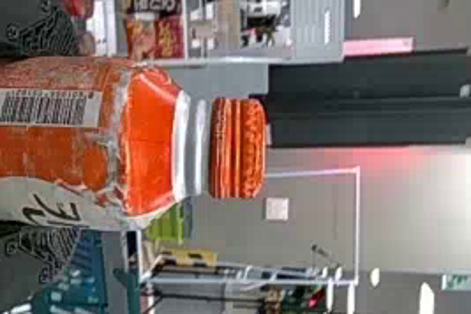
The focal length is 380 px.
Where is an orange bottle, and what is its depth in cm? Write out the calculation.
Location: (52, 142)
Edge pixels: (77, 225), (87, 58)
Size in pixels = sqrt((87 - 77)^2 + (225 - 58)^2) = 167 px
Real size ≈ 5.8 cm
Depth = focal length * real size / size in pixels = 380 * 5.8 / 167 = 13.2 cm
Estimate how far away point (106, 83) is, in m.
0.124
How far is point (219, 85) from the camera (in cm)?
218.4
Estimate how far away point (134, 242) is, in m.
2.057
